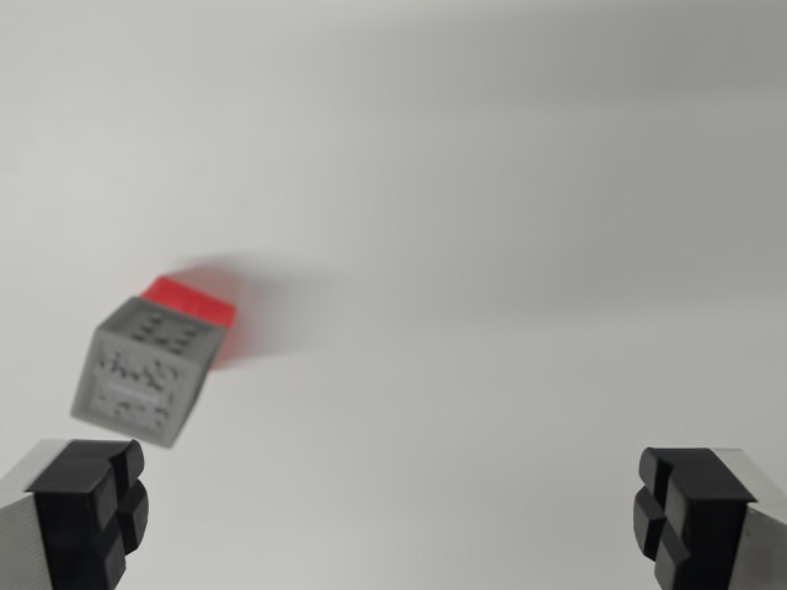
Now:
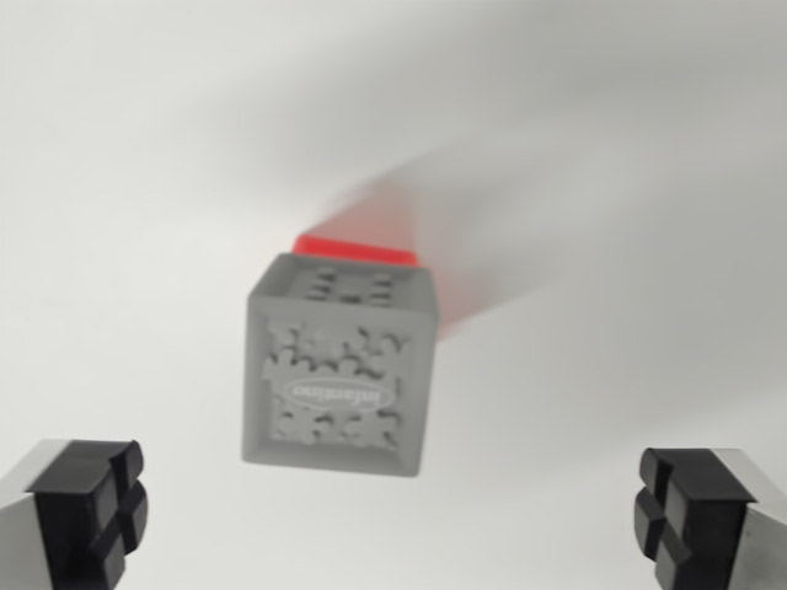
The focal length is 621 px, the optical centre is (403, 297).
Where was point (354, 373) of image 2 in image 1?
[147, 384]
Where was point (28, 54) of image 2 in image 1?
[6, 113]
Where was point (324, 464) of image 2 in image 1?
[117, 429]
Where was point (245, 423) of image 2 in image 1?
[76, 395]
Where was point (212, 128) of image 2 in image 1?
[118, 193]
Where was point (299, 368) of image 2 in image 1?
[115, 373]
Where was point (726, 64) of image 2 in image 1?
[449, 251]
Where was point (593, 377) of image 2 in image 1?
[333, 415]
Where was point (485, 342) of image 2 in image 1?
[268, 375]
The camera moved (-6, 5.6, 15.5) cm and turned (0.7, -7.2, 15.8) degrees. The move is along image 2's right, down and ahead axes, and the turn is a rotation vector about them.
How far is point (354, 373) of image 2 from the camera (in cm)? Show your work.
Same point in image 1: (147, 384)
Lens distortion: small
Without the rotation = (147, 384) rotated by (-0.7, 7.2, -15.8) degrees = (265, 442)
Disparity in x = 265 − 354 = -89 px
Pixels from centre = 265 − 403 = -138 px
Depth = (focal length × move right − pixels from centre × move ahead) / disparity = (621 × (-6) − (-138) × 15.5) / (-89) = (-3726 − (-2139)) / (-89) = -1587 / (-89) = 17.8 cm
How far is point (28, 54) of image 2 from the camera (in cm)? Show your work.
Same point in image 1: (6, 113)
Lens distortion: small
Without the rotation = (6, 113) rotated by (-0.7, 7.2, -15.8) degrees = (78, 230)
Disparity in y = 230 − 54 = 176 px
Pixels from centre = 230 − 297 = -67 px
Depth = (focal length × move down − pixels from centre × move ahead) / disparity = (621 × 5.6 − (-67) × 15.5) / 176 = (3477.6 − (-1038.5)) / 176 = 4516.1 / 176 = 25.7 cm
